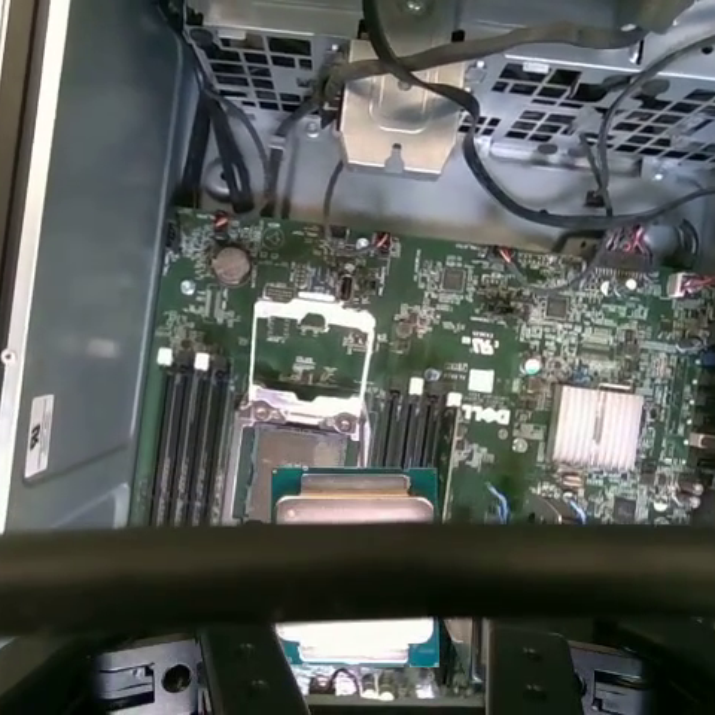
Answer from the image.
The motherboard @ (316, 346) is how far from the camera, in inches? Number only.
12.9

